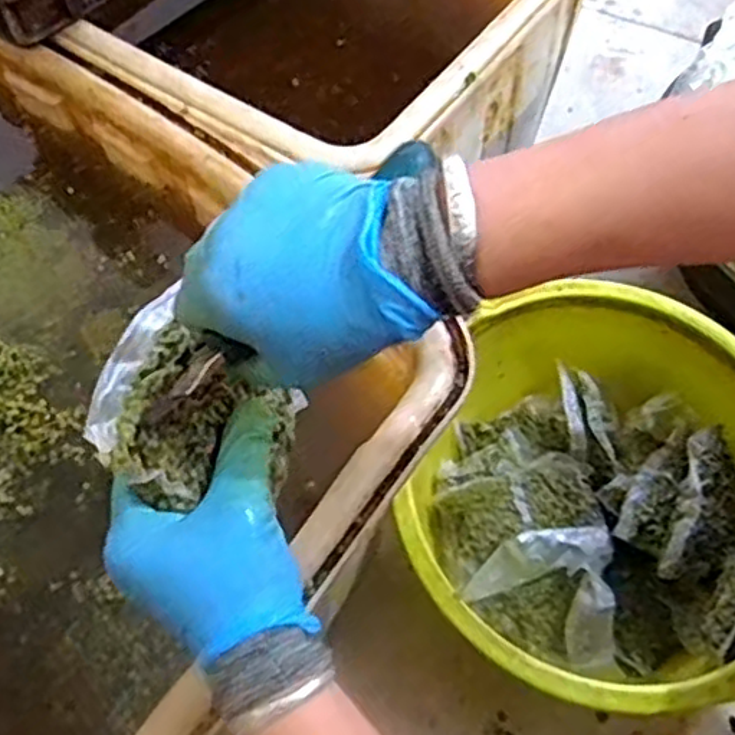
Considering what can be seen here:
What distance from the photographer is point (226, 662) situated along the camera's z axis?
352mm

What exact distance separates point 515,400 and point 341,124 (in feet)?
1.757

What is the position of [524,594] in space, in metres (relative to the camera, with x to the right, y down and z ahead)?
(0.157, 0.224, 0.838)

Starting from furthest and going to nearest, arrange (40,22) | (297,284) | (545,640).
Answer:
(545,640) → (40,22) → (297,284)

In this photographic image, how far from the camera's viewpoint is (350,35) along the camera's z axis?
1.153 m

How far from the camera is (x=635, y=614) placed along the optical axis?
834 millimetres

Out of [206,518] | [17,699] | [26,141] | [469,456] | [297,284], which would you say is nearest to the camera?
[297,284]

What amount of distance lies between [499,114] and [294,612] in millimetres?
626

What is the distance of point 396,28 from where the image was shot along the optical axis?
1111 mm

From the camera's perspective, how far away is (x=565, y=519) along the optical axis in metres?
0.831

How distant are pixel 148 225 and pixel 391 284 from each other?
17.33 inches

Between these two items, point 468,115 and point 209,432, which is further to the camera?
point 468,115

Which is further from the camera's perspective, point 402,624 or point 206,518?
point 402,624

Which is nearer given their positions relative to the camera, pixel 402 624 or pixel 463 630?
pixel 463 630

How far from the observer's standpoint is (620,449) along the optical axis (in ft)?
2.876

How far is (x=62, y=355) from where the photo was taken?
623 mm

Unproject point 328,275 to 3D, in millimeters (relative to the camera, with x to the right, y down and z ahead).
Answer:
(-15, -36, 311)

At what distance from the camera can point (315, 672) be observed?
14.29 inches

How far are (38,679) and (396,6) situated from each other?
0.932 m

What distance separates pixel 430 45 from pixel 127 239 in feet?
2.036

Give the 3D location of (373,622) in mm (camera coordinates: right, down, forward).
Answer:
(6, 263, 885)

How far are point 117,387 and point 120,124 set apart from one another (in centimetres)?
37.5

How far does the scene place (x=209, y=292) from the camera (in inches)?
12.87
